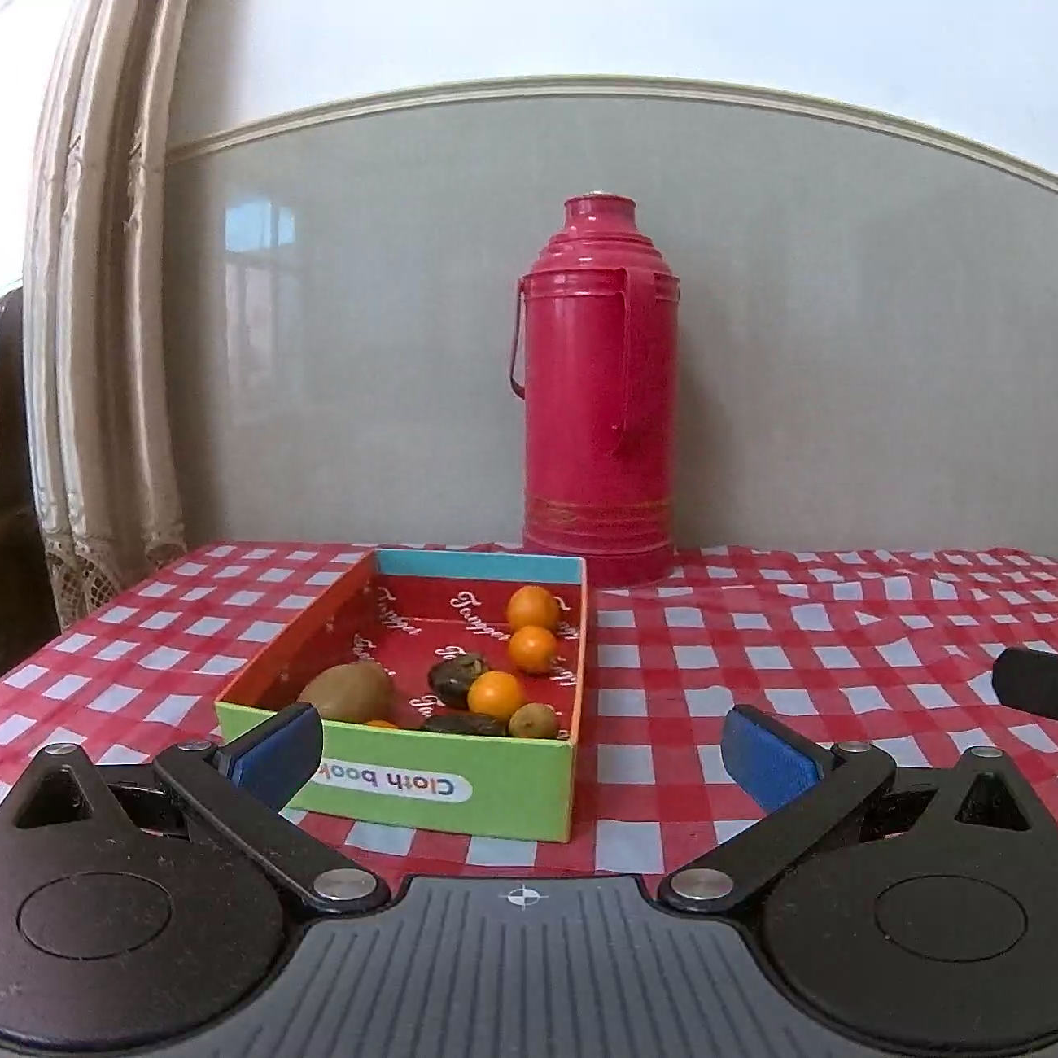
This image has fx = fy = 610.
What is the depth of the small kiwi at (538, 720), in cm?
31.7
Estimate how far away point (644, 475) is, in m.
0.531
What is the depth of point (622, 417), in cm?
50.1
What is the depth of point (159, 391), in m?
0.641
